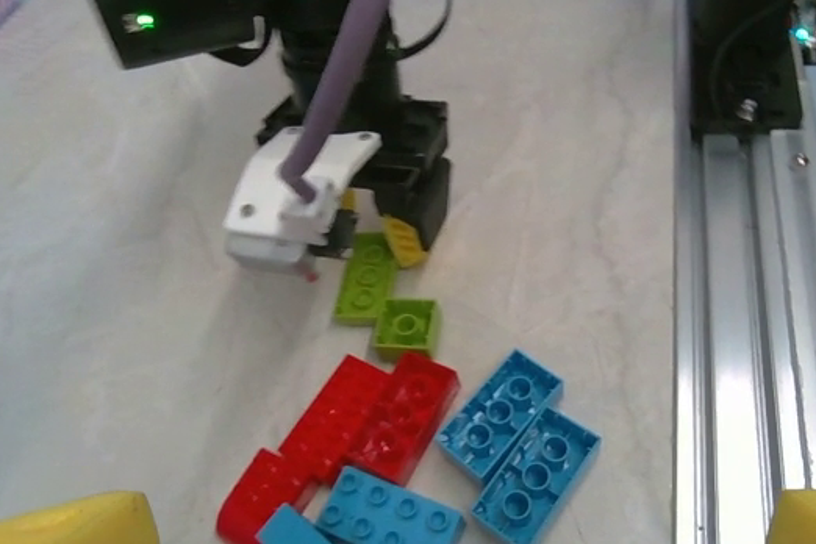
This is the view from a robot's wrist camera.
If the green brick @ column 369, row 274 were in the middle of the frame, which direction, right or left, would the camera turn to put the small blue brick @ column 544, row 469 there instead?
right
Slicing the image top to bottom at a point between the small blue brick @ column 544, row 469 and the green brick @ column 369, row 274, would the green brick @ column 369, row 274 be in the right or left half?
left
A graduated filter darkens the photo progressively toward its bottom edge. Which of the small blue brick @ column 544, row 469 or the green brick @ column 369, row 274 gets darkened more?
the small blue brick
